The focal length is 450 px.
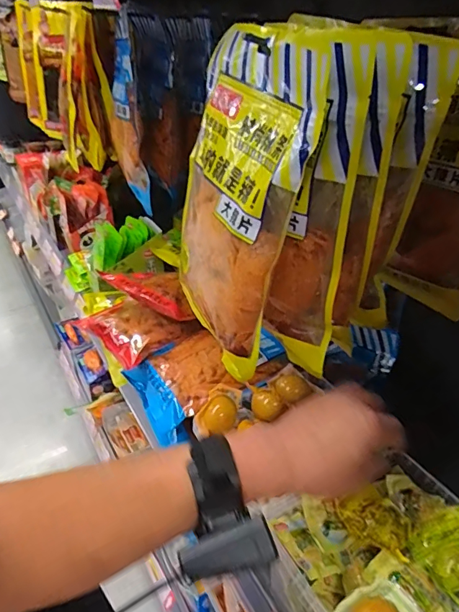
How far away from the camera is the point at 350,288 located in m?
0.461

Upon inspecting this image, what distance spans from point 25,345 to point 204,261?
1.086 metres

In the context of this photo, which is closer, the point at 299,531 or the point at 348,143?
the point at 348,143

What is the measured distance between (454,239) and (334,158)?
259 millimetres

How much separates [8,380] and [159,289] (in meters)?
0.800

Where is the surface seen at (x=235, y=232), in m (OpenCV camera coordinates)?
(0.005, -0.066, 0.407)

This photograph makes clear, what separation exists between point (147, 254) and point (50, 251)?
0.468 meters

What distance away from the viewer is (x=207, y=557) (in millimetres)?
329

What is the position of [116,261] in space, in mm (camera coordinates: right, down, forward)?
(-216, -85, 871)

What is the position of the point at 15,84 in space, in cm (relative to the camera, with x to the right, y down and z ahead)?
(-65.2, -67.5, 138.0)

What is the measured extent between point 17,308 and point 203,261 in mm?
1297

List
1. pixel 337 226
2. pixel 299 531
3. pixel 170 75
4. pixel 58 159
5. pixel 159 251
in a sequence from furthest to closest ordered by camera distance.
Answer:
pixel 58 159, pixel 159 251, pixel 170 75, pixel 299 531, pixel 337 226

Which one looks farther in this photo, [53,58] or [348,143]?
[53,58]

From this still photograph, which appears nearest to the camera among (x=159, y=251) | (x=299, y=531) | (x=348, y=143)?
(x=348, y=143)

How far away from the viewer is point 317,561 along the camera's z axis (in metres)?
0.418

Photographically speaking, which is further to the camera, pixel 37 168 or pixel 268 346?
pixel 37 168

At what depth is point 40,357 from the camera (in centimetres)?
131.8

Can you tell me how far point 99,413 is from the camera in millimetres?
946

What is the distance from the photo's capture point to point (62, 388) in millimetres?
1295

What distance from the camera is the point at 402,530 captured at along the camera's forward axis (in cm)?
43.3

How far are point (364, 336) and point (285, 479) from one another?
0.435m

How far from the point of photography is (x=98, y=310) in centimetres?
84.1

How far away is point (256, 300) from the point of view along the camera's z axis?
1.360 feet
